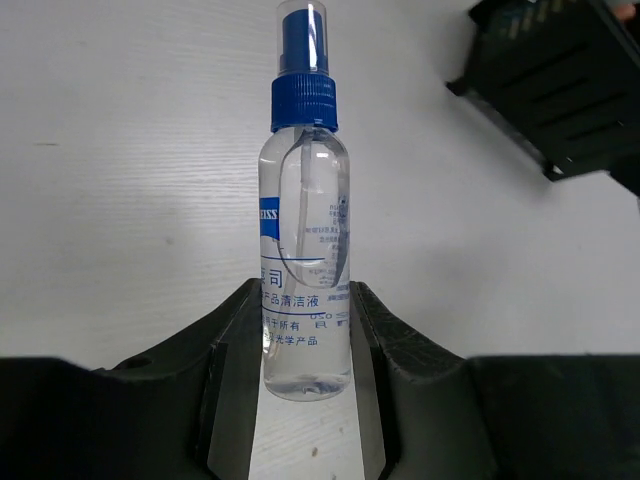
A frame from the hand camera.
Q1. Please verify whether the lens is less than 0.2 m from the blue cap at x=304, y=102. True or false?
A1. True.

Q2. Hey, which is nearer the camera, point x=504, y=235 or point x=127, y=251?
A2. Point x=127, y=251.

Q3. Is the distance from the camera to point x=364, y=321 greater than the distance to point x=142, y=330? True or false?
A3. False.

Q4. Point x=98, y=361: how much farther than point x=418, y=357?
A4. Approx. 0.137 m.

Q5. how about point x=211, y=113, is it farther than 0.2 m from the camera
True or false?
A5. True.

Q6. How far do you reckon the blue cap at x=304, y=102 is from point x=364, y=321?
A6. Approx. 0.070 m.

